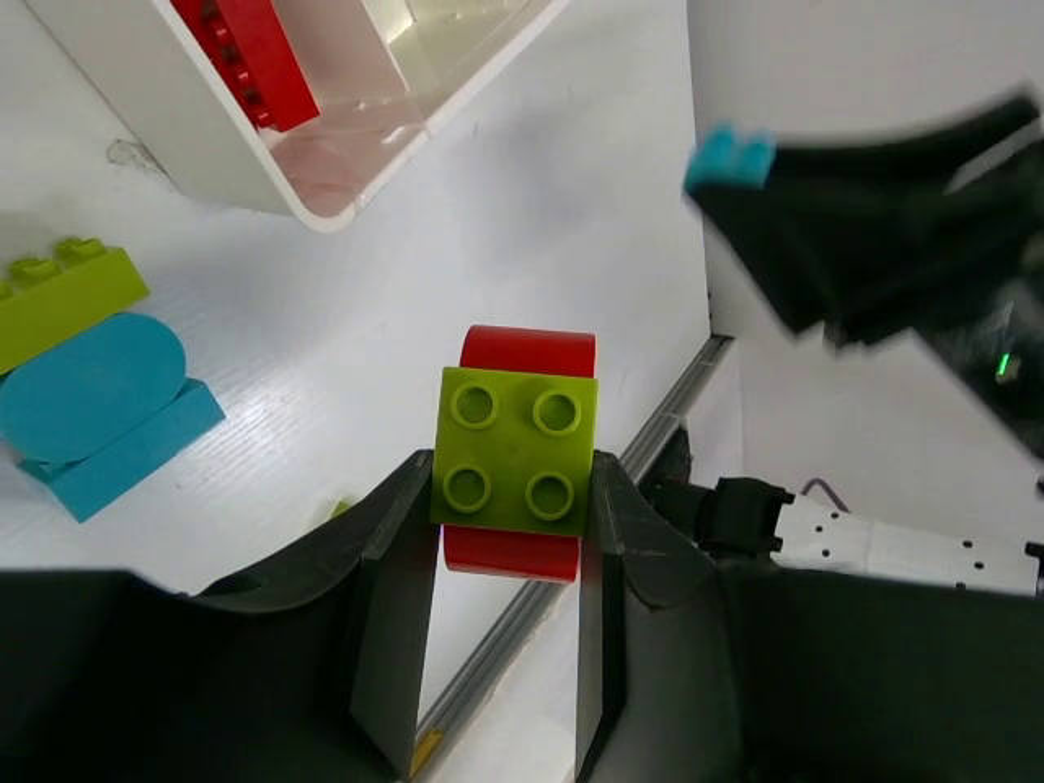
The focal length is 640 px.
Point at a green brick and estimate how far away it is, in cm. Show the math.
Pixel: (514, 449)
Edges: (506, 528), (521, 372)
Span in the image = sqrt((521 - 506)^2 + (528 - 372)^2) = 157 px
True span: about 3.1 cm
Depth = focal length * true span / span in the image = 640 * 3.1 / 157 = 12.6 cm
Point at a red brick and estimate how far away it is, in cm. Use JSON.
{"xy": [526, 351], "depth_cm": 15.0}
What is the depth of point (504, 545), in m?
0.134
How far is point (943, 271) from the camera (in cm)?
23.4
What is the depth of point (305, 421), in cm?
33.2
